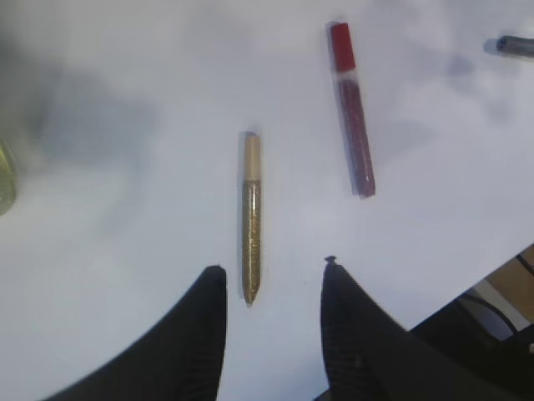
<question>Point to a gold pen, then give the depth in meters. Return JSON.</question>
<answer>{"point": [251, 215], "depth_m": 0.301}</answer>
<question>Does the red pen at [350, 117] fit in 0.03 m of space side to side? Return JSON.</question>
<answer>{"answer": true}</answer>
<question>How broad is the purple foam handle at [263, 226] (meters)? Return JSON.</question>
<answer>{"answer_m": null}</answer>
